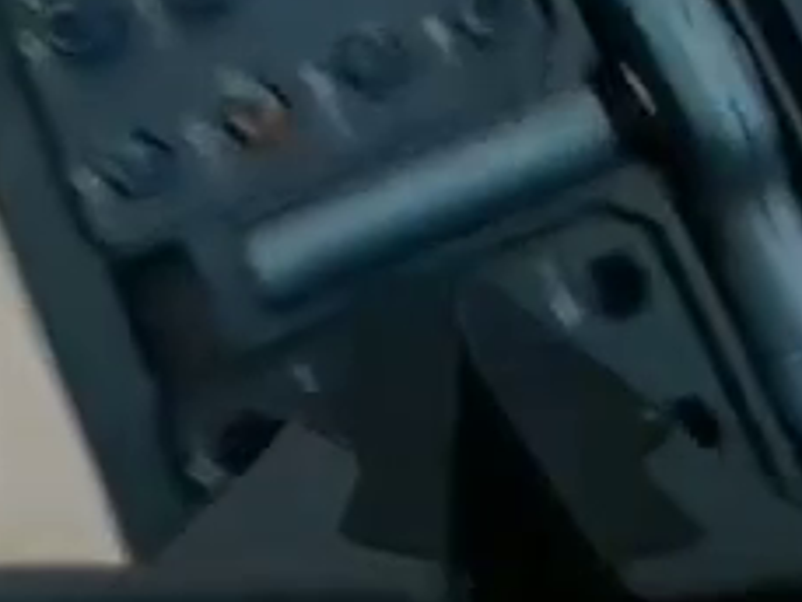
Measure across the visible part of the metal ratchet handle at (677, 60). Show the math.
Actual size ≈ 1.3 cm
Endpoints: (645, 76), (736, 32)
Apparent size = sqrt((736 - 645)^2 + (76 - 32)^2) = 101 px
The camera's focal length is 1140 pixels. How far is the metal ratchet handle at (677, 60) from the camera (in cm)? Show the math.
Distance from the camera = focal length * actual size / apparent size = 1140 * 1.3 / 101 = 14.7 cm
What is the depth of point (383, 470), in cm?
6.9
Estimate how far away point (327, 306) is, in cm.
13.4
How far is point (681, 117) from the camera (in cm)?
13.5
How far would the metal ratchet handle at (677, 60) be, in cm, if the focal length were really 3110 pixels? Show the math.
Distance from the camera = focal length * actual size / apparent size = 3110 * 1.3 / 101 = 40.0 cm
